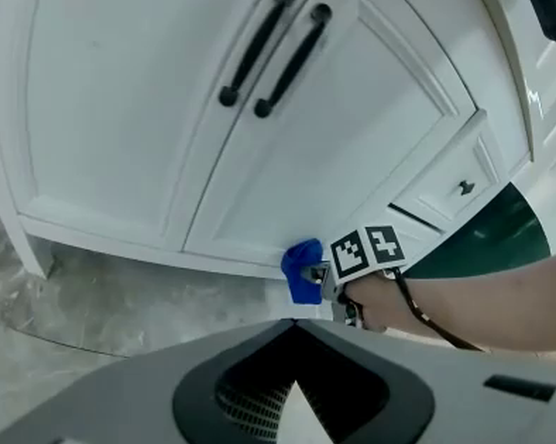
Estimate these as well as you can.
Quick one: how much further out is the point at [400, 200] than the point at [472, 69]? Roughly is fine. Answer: ~18cm.
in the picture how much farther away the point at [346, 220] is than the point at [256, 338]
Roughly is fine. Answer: ~28cm.
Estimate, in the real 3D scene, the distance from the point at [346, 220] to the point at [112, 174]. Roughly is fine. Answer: ~36cm.
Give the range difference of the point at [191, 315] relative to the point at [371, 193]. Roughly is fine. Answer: ~16cm.
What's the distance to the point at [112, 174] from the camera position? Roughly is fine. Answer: ~23cm.
